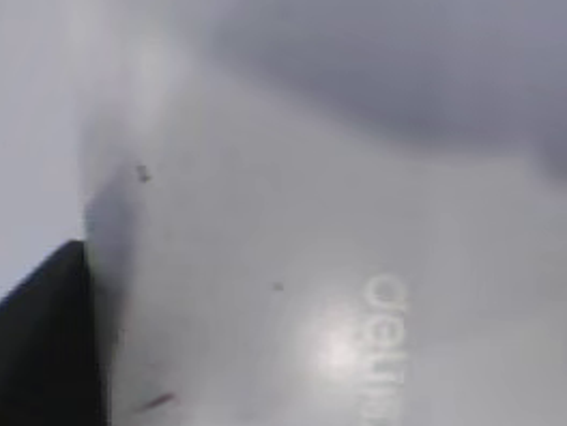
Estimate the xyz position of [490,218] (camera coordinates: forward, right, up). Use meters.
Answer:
(0.104, 0.020, -0.001)

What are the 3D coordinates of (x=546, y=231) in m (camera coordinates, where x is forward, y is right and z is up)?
(0.104, 0.026, -0.002)

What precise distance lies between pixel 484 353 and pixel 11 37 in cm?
12.9

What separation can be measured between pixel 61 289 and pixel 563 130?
2.02 inches

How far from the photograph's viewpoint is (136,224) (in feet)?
0.350

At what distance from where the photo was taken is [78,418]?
0.107 metres

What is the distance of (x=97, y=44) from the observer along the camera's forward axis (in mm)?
100

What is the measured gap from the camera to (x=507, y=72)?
98mm

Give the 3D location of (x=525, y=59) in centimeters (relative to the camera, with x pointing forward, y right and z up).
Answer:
(9.7, 2.3, 1.4)

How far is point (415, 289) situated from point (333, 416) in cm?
1.7

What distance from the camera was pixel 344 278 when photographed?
107 mm

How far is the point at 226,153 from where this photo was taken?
0.334ft

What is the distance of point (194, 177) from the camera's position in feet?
0.339

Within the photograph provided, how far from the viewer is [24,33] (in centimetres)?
20.5

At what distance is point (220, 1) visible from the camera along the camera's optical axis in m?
0.096

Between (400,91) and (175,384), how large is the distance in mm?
39

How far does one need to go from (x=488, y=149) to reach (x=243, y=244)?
0.026 m
